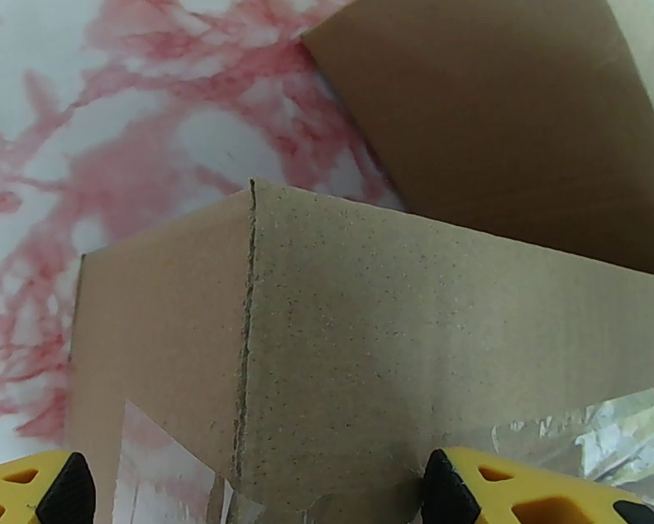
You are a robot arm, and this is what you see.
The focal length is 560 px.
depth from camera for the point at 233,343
Approx. 86 mm
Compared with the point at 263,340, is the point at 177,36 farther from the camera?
Yes
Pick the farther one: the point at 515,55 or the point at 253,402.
The point at 515,55
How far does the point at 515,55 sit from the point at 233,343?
Approx. 173 mm
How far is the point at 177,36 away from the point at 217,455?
Approx. 221 mm
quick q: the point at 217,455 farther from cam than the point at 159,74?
No
